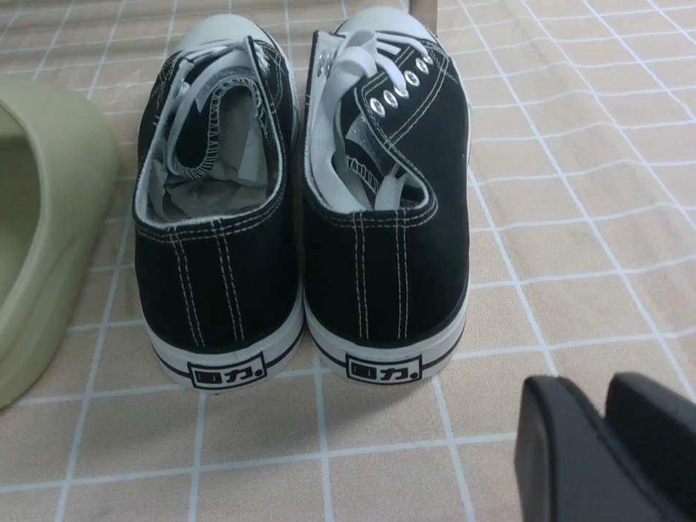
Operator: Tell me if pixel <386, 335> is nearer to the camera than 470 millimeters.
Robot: yep
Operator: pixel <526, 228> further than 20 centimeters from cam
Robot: yep
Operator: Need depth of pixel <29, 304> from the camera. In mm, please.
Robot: 282 millimeters
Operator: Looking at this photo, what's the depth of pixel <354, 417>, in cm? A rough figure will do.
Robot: 27 centimeters
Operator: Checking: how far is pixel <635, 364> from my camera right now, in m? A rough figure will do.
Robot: 0.28 meters
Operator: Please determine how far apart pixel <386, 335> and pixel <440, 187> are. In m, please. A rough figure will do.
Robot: 0.06 meters
